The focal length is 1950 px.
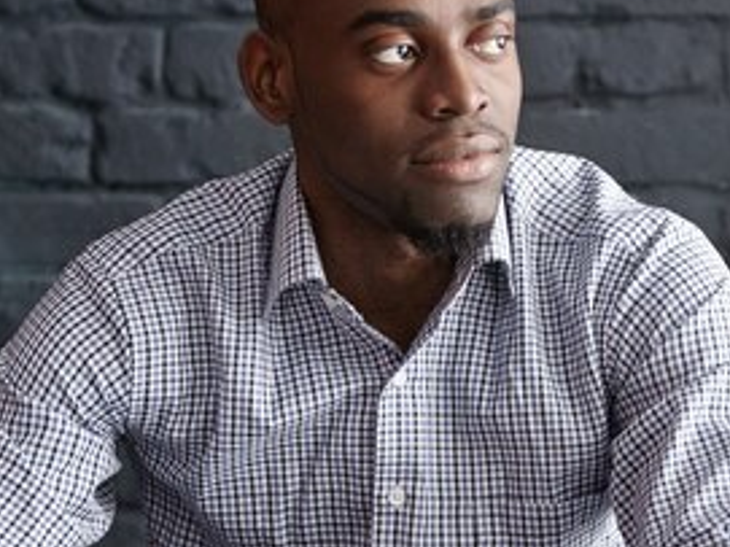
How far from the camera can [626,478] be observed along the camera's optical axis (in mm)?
1578

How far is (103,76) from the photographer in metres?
2.19

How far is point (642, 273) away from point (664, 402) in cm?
13

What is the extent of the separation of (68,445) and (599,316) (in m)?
0.45

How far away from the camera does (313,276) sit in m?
1.67

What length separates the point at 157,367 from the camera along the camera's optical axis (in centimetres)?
167

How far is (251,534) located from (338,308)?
0.21 metres

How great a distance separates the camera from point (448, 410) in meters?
1.65

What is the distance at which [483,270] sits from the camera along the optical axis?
167cm

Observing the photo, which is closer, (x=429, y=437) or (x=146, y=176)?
(x=429, y=437)

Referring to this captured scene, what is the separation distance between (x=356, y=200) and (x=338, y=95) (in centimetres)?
10

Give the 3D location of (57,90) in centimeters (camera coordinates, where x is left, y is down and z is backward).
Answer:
(34, -20, -219)

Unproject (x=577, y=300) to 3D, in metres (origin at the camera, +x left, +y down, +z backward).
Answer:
(-0.18, 0.02, -1.64)

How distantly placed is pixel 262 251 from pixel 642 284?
1.12 feet

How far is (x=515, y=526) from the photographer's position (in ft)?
5.40

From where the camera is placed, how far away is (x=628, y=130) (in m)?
2.17

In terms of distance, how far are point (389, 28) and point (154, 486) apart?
456mm

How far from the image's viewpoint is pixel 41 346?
5.39 feet

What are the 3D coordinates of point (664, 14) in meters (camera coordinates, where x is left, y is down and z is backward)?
(-0.33, -0.29, -2.17)

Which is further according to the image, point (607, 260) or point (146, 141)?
point (146, 141)
